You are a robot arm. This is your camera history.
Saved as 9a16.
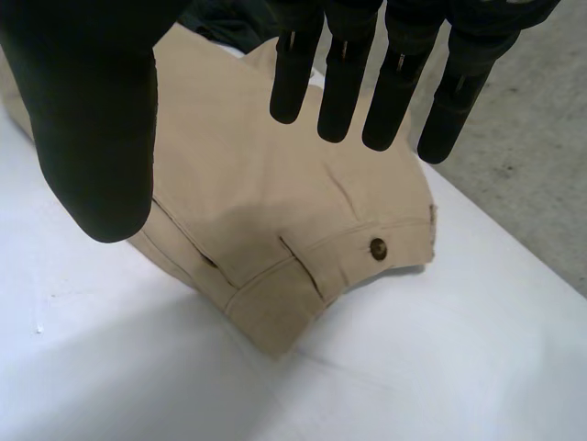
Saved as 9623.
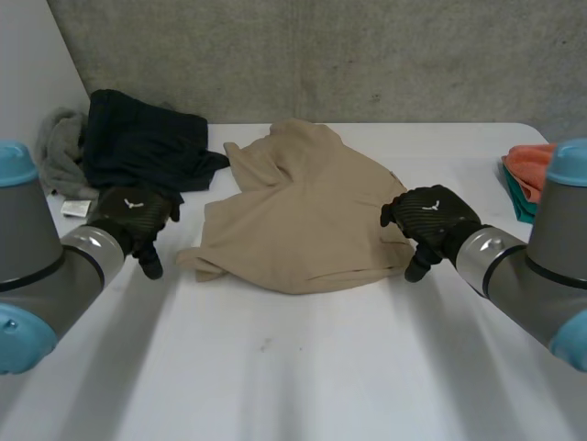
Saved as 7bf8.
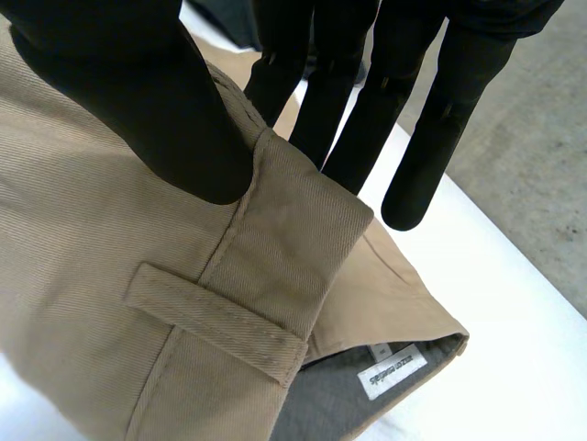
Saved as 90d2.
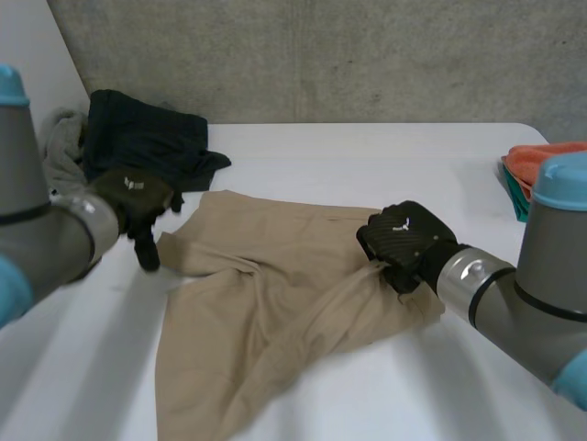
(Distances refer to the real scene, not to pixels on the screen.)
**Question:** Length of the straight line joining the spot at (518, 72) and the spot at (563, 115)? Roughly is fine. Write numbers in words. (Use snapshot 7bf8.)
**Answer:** ten centimetres

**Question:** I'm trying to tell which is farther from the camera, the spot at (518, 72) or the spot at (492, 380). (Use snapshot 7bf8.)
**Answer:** the spot at (518, 72)

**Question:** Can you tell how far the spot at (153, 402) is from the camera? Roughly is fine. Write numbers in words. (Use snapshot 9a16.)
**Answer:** sixteen centimetres

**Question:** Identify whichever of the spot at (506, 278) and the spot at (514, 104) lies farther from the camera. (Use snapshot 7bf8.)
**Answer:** the spot at (514, 104)

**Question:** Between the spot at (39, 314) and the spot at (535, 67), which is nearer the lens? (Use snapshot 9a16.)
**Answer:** the spot at (39, 314)

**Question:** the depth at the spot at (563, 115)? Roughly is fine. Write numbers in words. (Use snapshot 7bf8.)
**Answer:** fifty-five centimetres

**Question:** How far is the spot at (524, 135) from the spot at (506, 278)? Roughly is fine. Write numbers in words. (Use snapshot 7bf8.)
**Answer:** twenty-six centimetres

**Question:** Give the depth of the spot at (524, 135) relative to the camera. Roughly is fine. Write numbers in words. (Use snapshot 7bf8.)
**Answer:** fifty-eight centimetres

